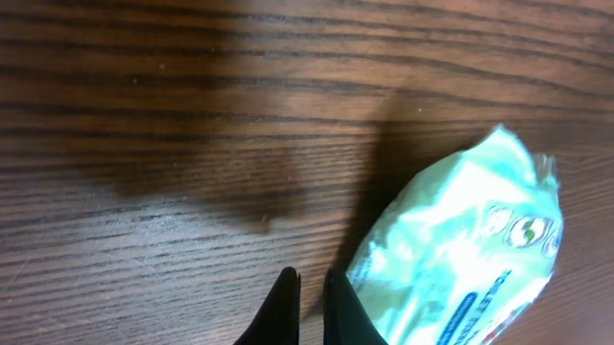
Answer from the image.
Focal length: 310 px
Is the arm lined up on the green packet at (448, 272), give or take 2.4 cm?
Nope
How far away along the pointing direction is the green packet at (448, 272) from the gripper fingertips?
Roughly 0.4 in
